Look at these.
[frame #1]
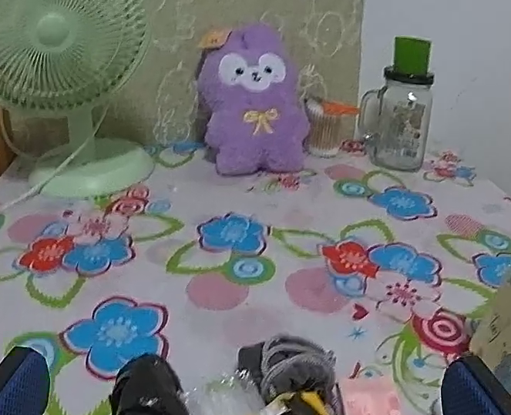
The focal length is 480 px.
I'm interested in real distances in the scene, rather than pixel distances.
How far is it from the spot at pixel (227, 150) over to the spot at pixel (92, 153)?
Straight line: 181 mm.
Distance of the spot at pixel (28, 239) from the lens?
465 mm, roughly.
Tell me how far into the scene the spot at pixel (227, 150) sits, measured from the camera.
618 mm from the camera.
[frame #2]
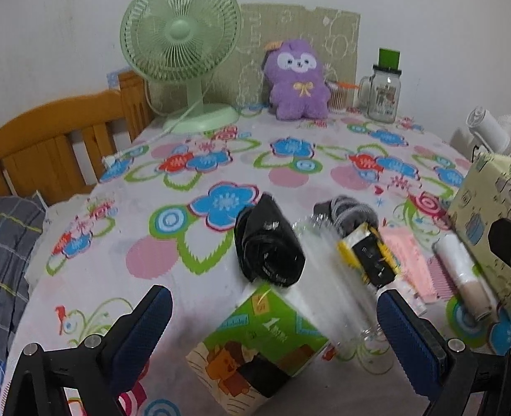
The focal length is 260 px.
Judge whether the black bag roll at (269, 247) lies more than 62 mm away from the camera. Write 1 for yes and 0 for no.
1
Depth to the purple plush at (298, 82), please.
The purple plush at (298, 82) sits about 505 mm away.
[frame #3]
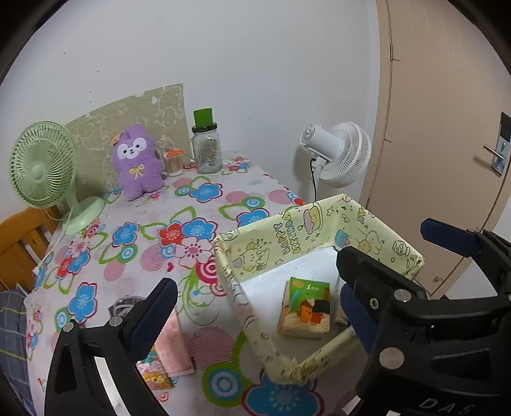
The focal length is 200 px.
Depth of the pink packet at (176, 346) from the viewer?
Looks like 189 mm.
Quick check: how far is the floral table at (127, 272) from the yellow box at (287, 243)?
Close to 274 mm.
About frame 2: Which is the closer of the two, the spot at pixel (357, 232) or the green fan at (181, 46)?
The spot at pixel (357, 232), by the look of it.
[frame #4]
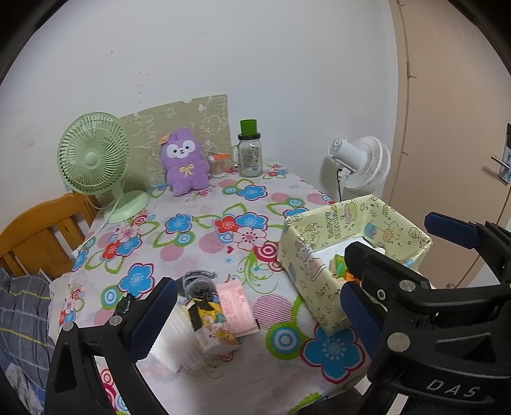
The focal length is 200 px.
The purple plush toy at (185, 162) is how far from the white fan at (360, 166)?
Roughly 698 mm in a straight line.
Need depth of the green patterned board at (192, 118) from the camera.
Estimated at 582 mm.
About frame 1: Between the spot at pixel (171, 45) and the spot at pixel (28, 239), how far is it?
I'd say 370 mm.
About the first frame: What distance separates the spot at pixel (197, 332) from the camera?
The spot at pixel (197, 332) sits about 355 mm away.
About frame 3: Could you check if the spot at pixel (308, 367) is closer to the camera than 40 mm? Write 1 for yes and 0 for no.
0
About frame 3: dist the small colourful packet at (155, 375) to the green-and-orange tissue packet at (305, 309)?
Roughly 186 mm in a straight line.
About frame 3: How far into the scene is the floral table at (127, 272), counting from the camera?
Close to 283 mm.
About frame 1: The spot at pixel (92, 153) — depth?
I'd estimate 606 mm.
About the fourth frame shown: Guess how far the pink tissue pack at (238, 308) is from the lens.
260 mm from the camera.
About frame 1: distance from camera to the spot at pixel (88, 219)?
The depth is 511 mm.
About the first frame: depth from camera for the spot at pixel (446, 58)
Close to 746 mm.
